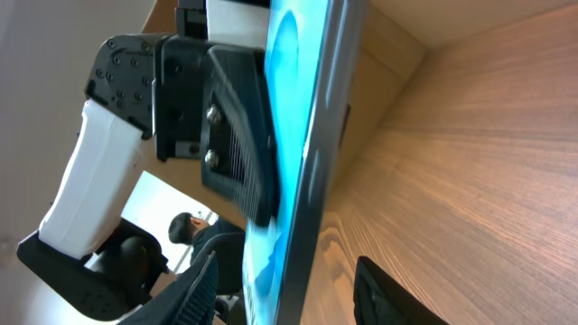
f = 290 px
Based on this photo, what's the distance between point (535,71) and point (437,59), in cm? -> roughly 35.5 cm
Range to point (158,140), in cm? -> roughly 15.0 cm
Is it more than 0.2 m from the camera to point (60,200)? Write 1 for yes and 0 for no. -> 1
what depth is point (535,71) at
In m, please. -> roughly 0.459 m
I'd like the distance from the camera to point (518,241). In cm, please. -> roughly 34.1 cm
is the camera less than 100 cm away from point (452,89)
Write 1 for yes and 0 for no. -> 1
